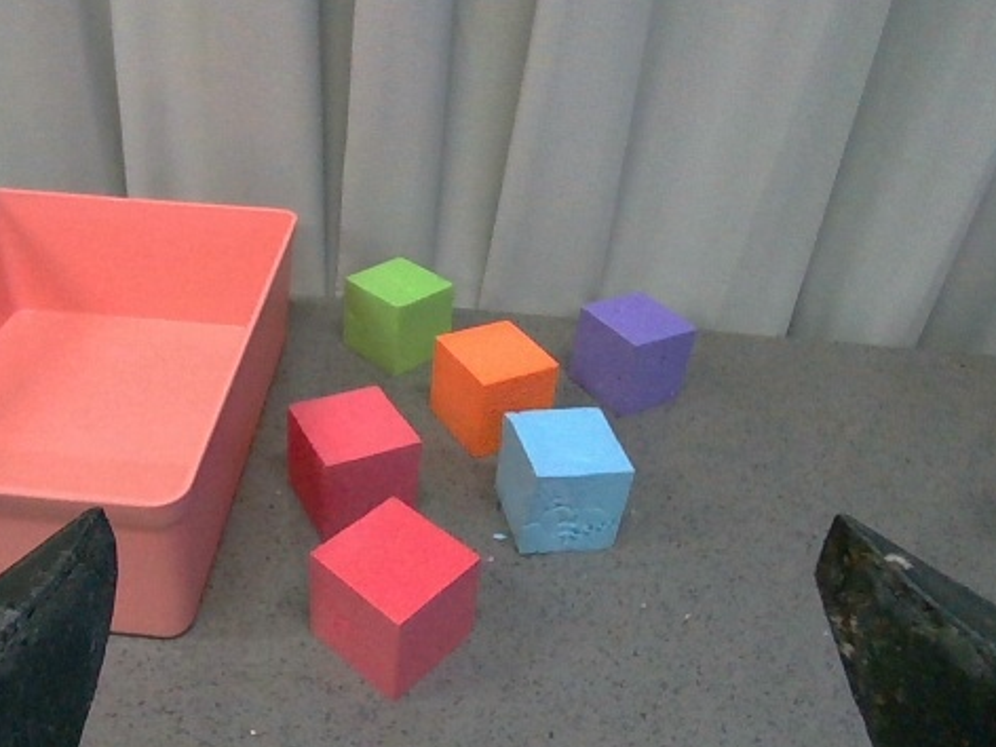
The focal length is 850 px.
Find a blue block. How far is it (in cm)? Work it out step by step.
Location: (564, 469)
Opposite edges: (561, 411), (569, 550)
Size in the image = √((569 − 561)² + (550 − 411)²) = 139 px
Real size ≈ 8.1 cm
Depth = focal length × real size / size in the image = 850 × 8.1 / 139 = 49.5 cm
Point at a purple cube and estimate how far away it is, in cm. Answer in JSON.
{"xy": [634, 345], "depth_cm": 57.6}
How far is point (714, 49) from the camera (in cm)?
59.5
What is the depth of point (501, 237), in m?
0.68
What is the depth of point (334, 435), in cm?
47.5
